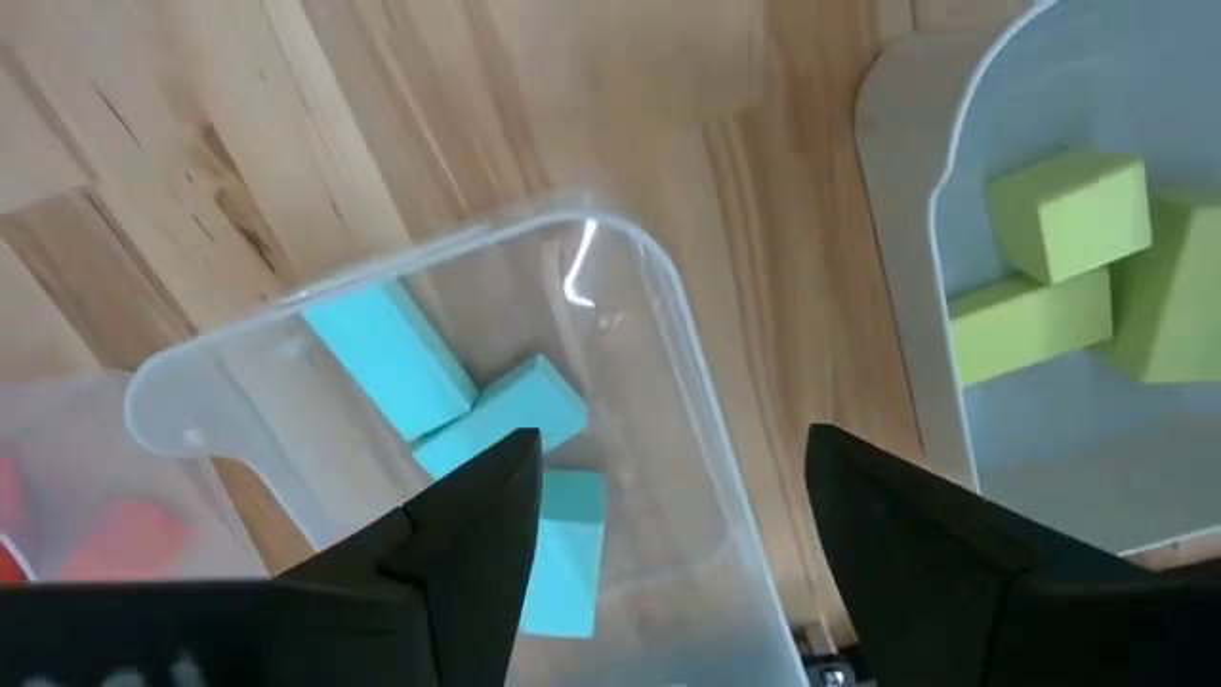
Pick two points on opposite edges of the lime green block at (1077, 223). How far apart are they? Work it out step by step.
Real size ≈ 3.8 cm
Opposite edges: (1053, 158), (1095, 268)
Size in the image = √((1095 - 1053)² + (268 - 158)²) = 118 px
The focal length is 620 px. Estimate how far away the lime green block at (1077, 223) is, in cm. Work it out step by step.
Depth = focal length · real size / size in the image = 620 · 3.8 / 118 = 20.0 cm
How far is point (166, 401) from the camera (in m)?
0.241
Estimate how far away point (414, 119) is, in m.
0.202
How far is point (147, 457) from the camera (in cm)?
25.2
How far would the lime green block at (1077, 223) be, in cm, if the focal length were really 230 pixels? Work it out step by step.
Depth = focal length · real size / size in the image = 230 · 3.8 / 118 = 7.4 cm
